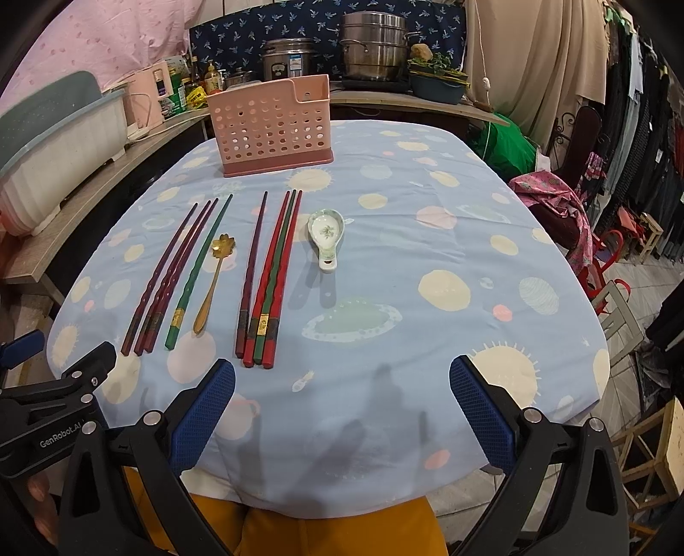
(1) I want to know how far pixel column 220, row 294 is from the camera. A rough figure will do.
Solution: 0.22 m.
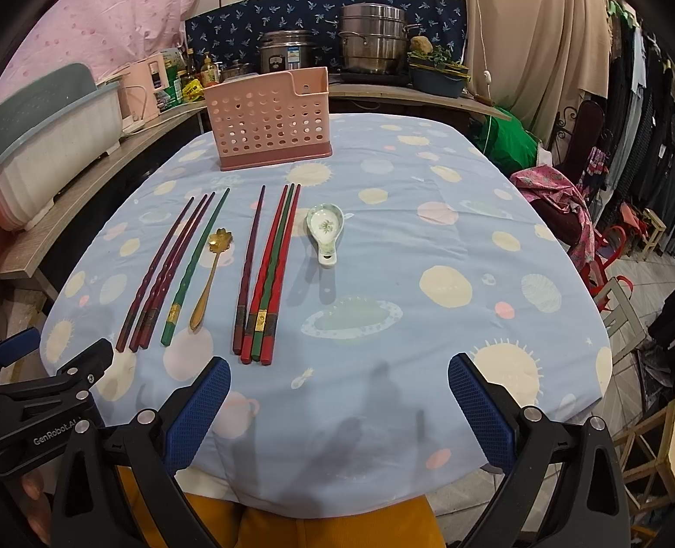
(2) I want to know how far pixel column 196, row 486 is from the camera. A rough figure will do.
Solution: 0.11 m.
